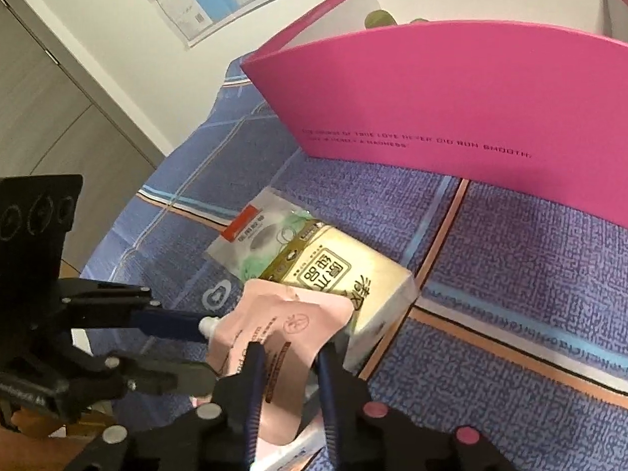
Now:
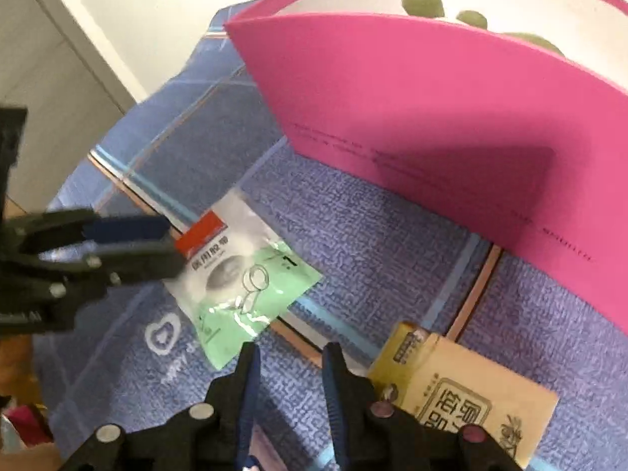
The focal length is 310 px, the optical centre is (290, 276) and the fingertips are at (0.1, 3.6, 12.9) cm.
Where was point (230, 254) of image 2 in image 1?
[266, 225]
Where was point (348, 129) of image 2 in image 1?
[344, 123]
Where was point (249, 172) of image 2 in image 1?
[276, 175]
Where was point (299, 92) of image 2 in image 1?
[301, 106]
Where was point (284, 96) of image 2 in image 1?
[294, 111]
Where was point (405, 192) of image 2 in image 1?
[391, 161]
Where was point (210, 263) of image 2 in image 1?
[252, 234]
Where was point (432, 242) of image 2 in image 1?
[414, 187]
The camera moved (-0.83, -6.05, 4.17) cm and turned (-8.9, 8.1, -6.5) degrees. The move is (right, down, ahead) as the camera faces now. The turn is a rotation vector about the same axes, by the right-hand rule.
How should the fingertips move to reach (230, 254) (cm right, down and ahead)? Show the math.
Same point in image 1: (266, 225)
Lens distortion: small
With the camera's turn undone = (266, 225) rotated by (8.9, -8.1, 6.5) degrees = (228, 167)
Shift in y = 167 - 254 = -87 px
Pixels from centre = 167 - 276 = -109 px
Depth = (focal length * move down - pixels from centre * move ahead) / shift = (310 * (-6.05) - (-109) * 4.17) / (-87) = (-1875.5 - (-454.53)) / (-87) = -1420.97 / (-87) = 16.3 cm
Right of the camera = (x - centre x) * depth / focal length = (230 - 290) * 16.3 / 310 = -3.2 cm
Down from the camera = (y - centre y) * depth / focal length = (254 - 276) * 16.3 / 310 = -1.2 cm
From the fingertips = (right, down, depth) - fingertips = (-3.2, -1.2, 16.3) - (0.1, 3.6, 12.9) = (-3.3, -4.8, 3.4) cm
Would closing now pinch that exact spot? no
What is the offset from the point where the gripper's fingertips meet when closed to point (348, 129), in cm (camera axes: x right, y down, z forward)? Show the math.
Same point in image 1: (344, 123)
Lens distortion: too large to triangulate
Depth ≈ 13.7 cm
Right of the camera ≈ 2.8 cm
Down from the camera ≈ -7.1 cm
From the fingertips = (right, down, depth) - fingertips = (2.8, -7.1, 13.7) - (0.1, 3.6, 12.9) = (2.7, -10.7, 0.8) cm
Would closing now pinch that exact spot? no
